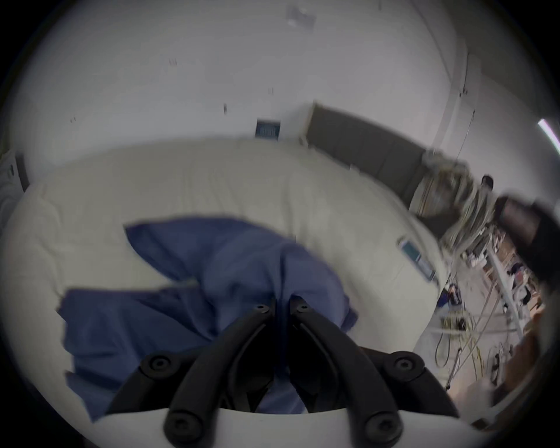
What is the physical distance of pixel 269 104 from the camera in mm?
885

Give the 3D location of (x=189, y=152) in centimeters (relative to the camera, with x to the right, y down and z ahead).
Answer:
(-33.9, -26.9, 52.7)

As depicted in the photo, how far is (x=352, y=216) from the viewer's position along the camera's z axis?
17.36 inches

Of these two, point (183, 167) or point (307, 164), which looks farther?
point (307, 164)

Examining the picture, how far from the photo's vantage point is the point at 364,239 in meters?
0.382

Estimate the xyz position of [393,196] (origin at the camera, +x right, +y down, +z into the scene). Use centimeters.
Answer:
(47.6, -11.9, 59.5)

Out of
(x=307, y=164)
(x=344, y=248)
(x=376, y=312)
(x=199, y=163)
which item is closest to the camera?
(x=376, y=312)

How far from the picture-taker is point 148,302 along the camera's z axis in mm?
157

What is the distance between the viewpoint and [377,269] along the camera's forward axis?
0.320 m

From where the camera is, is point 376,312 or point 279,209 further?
point 279,209

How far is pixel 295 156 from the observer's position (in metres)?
0.705

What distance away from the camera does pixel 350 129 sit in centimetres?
75.1

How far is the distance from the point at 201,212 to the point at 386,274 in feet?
1.383

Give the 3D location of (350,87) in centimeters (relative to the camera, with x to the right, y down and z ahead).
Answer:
(58.1, -114.0, 99.0)

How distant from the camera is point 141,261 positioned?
0.198 meters

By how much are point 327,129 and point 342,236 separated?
805 mm

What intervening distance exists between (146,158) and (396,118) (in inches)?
80.65

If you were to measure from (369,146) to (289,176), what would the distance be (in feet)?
1.599

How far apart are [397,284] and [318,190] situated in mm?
347

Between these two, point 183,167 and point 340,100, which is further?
point 340,100

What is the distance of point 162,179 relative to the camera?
363mm

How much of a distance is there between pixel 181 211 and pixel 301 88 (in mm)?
1121

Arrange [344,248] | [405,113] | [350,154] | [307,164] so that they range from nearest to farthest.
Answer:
[344,248]
[307,164]
[350,154]
[405,113]
